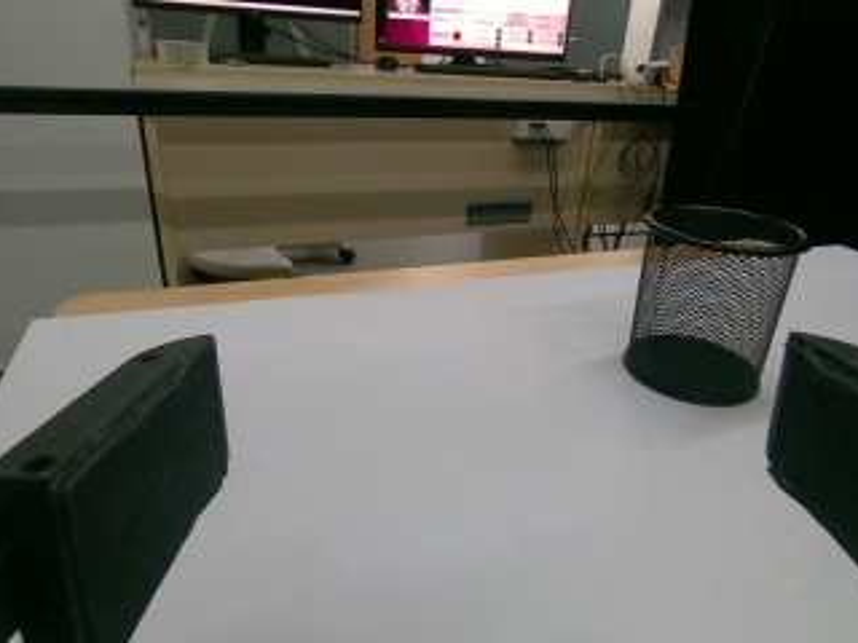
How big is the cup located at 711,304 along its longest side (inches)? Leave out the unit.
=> 4.9
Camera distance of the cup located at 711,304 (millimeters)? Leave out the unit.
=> 316
